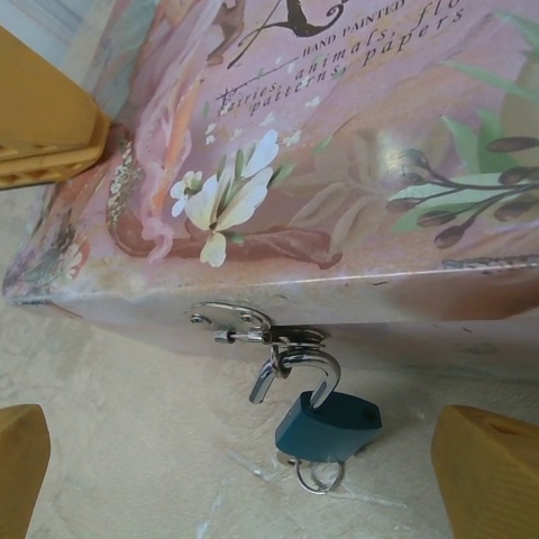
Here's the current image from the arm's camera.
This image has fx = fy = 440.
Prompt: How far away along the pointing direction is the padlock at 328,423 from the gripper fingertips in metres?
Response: 0.022 m

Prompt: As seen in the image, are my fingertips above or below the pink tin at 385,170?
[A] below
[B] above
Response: A

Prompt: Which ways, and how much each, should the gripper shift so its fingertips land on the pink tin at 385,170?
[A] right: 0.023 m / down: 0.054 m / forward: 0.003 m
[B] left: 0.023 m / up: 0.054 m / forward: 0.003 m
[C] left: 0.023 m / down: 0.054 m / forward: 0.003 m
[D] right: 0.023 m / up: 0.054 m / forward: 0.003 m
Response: D

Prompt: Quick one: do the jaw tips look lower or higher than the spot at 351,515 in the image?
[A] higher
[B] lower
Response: A

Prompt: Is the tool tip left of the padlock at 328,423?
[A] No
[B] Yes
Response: B

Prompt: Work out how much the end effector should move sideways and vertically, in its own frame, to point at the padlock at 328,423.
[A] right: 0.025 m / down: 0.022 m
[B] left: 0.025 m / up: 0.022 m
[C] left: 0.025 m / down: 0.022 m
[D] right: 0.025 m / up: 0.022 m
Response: A

